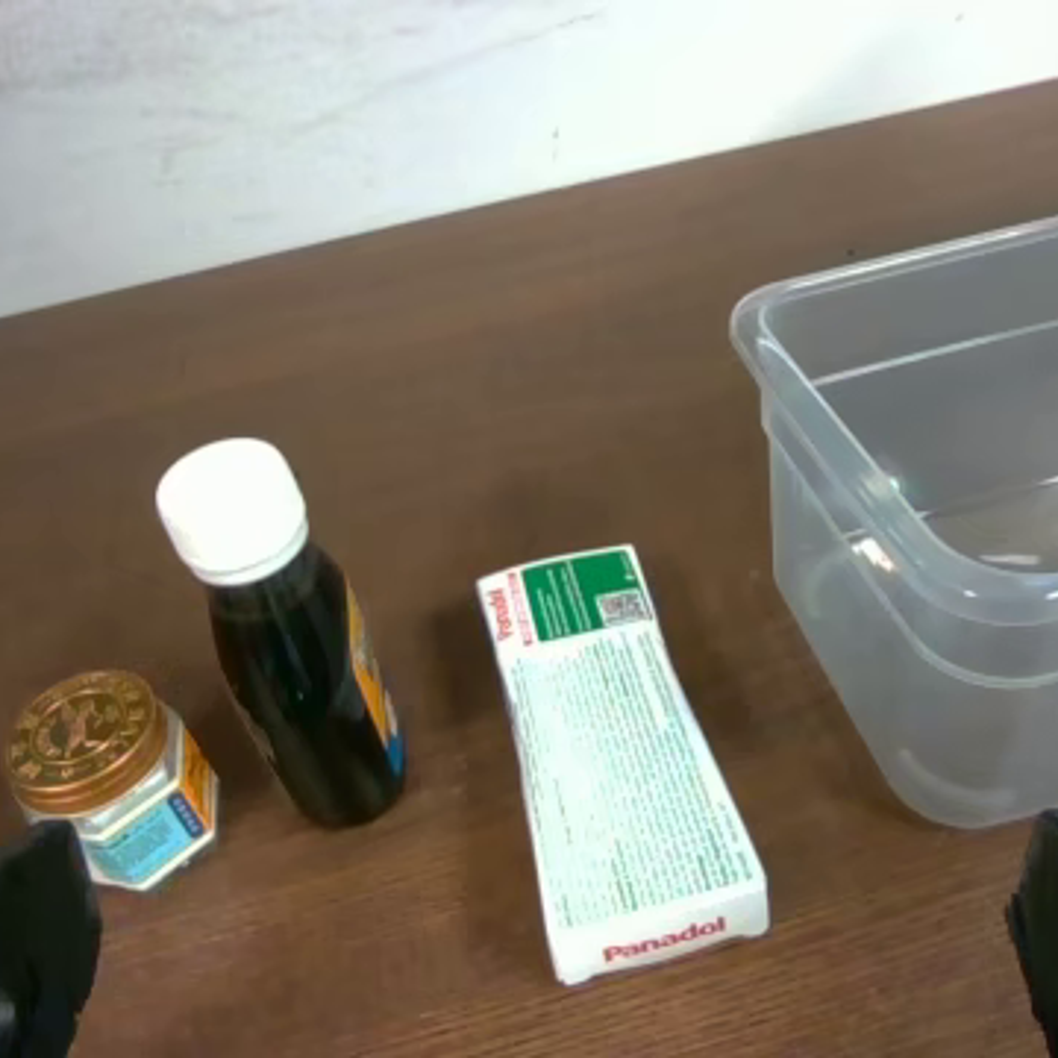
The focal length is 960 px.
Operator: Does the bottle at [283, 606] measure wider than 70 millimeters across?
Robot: No.
